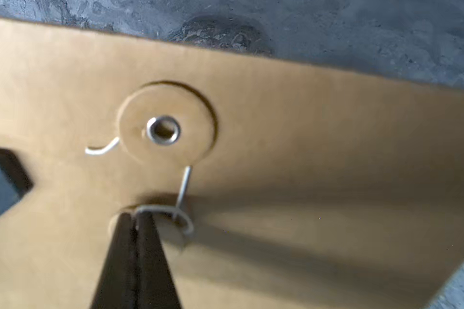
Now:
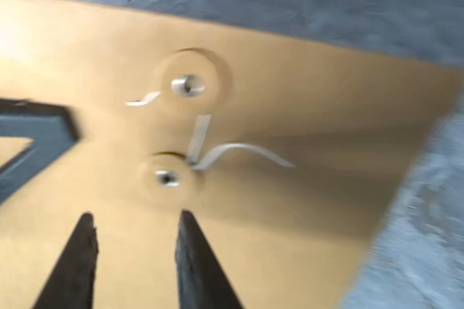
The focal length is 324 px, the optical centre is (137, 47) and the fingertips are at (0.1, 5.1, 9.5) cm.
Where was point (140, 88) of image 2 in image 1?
[100, 131]
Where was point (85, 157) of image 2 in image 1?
[41, 206]
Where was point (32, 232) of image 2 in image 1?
out of view
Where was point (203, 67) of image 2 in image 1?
[182, 105]
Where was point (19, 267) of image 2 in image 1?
out of view
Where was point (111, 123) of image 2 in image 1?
[69, 170]
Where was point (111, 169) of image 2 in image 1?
[76, 221]
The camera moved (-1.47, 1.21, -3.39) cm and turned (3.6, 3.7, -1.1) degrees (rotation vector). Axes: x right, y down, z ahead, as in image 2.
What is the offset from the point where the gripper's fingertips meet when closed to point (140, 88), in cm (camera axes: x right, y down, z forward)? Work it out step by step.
Same point in image 1: (100, 131)
Lens distortion: small
Corrected for the turn = (100, 131) rotated by (-3.6, -3.7, 1.1) degrees = (76, 153)
Disparity in y = 153 - 88 = 65 px
Pixels from centre = 153 - 47 = 106 px
Depth = (focal length * move down - pixels from centre * move ahead) / disparity = (324 * 1.21 - 106 * (-3.39)) / 65 = (392.04 - (-359.34)) / 65 = 751.38 / 65 = 11.6 cm
Right of the camera = (x - centre x) * depth / focal length = (140 - 137) * 11.6 / 324 = 0.1 cm
Down from the camera = (y - centre y) * depth / focal length = (88 - 47) * 11.6 / 324 = 1.5 cm
Offset = (right, down, depth) - fingertips = (0.1, 1.5, 11.6) - (0.1, 5.1, 9.5) = (0.0, -3.6, 2.1) cm
Would the fingertips close on that exact spot? no
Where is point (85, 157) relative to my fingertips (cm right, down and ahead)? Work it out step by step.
Same point in image 1: (41, 206)
Lens distortion: small
Corrected for the turn = (41, 206) rotated by (-3.6, -3.7, 1.1) degrees = (11, 234)
Disparity in y = 234 - 157 = 77 px
Pixels from centre = 234 - 47 = 187 px
Depth = (focal length * move down - pixels from centre * move ahead) / disparity = (324 * 1.21 - 187 * (-3.39)) / 77 = (392.04 - (-633.93)) / 77 = 1025.97 / 77 = 13.3 cm
Right of the camera ~ -2.2 cm
Down from the camera ~ 4.2 cm
Offset = (right, down, depth) - fingertips = (-2.2, 4.2, 13.3) - (0.1, 5.1, 9.5) = (-2.3, -0.9, 3.8) cm
Would the fingertips close on that exact spot? no
